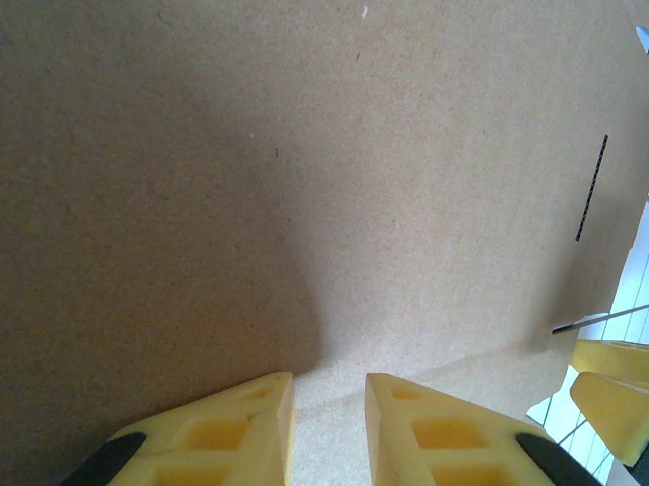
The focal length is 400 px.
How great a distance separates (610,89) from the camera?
20.1cm

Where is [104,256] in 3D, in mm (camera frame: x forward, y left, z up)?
(63, 34, -2)

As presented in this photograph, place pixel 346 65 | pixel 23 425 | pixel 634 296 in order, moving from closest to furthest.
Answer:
pixel 23 425 → pixel 346 65 → pixel 634 296

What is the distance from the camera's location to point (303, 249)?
0.090 m

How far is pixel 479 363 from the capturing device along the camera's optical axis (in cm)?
16.6

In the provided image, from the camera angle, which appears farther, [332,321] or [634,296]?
[634,296]

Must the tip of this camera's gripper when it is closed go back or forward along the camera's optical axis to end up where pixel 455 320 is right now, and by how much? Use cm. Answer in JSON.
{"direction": "forward", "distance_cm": 5.1}

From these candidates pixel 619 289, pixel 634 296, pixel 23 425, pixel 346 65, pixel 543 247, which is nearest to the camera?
pixel 23 425

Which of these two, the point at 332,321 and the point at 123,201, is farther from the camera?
the point at 332,321

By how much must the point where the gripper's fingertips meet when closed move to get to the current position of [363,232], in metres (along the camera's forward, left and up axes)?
(0.008, -0.009, 0.037)

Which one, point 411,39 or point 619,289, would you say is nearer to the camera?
point 411,39

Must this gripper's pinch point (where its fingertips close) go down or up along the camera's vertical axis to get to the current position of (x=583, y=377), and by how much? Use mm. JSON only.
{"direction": "down", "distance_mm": 30}

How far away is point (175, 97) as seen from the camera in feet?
0.212

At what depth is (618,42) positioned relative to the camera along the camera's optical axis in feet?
0.632

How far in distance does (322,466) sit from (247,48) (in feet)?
0.351

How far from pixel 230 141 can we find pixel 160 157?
1.3cm

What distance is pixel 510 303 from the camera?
17.5cm

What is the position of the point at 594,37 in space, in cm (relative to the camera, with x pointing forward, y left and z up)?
(17.3, -11.8, 9.0)

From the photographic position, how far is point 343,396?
0.111 m

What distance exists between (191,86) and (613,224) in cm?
28.9

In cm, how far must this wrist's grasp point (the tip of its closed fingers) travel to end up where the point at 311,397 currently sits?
1.1

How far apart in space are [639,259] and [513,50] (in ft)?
1.028

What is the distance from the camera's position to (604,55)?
0.607 feet

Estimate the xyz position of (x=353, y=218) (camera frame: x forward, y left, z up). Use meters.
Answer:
(0.098, -0.008, 0.007)

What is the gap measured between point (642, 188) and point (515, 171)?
8.55 inches

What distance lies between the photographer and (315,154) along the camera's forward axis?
86mm

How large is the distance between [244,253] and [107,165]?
2.9 cm
